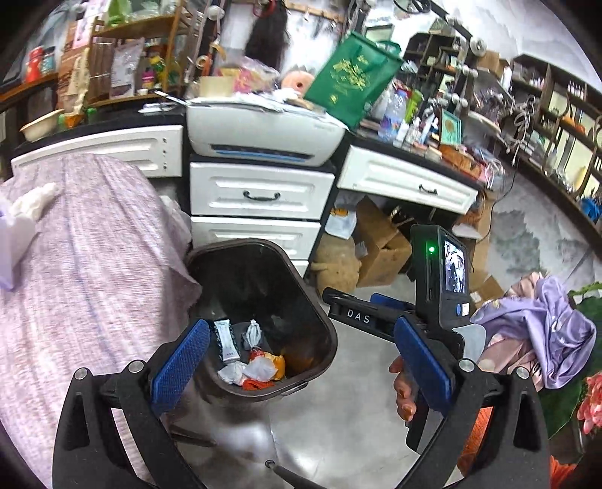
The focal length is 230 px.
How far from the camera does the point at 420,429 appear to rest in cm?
13.9

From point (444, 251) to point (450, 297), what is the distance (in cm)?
3.8

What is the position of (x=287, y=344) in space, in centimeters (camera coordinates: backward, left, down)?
(-50.8, 3.3, 21.4)

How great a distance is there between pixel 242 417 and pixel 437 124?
1591 mm

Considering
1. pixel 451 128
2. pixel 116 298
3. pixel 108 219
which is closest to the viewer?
pixel 116 298

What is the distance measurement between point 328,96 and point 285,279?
581 mm

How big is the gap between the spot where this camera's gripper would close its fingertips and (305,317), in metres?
0.298

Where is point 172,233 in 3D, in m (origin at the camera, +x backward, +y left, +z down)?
(-0.286, 0.180, -0.027)

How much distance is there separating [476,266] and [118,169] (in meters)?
1.860

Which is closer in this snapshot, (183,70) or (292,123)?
(292,123)

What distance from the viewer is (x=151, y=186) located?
258 mm

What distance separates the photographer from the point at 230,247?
0.453 metres

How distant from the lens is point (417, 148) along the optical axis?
82.0 centimetres

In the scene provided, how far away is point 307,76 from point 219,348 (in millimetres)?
983

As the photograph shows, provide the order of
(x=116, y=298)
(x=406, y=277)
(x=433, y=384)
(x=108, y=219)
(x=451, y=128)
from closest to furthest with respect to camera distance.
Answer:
1. (x=433, y=384)
2. (x=116, y=298)
3. (x=108, y=219)
4. (x=451, y=128)
5. (x=406, y=277)

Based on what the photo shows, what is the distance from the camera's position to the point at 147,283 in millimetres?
156

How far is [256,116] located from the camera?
0.471 meters

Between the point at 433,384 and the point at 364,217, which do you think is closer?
the point at 433,384

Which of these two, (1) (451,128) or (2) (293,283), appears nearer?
(2) (293,283)

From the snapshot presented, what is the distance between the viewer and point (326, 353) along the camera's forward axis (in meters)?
0.342

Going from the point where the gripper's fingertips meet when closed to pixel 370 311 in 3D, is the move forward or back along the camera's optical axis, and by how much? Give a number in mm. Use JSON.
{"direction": "forward", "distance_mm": 51}

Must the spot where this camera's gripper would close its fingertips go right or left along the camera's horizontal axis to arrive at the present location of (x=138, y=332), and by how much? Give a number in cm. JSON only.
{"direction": "left", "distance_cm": 11.4}

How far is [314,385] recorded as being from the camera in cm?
77.9

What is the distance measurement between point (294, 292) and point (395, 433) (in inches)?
31.19

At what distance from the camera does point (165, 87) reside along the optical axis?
1.576ft

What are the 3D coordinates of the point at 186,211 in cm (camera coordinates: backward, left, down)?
(-65.7, 36.5, -12.8)

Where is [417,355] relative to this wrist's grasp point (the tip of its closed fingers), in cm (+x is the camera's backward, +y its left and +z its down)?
(4.8, -4.9, 0.9)
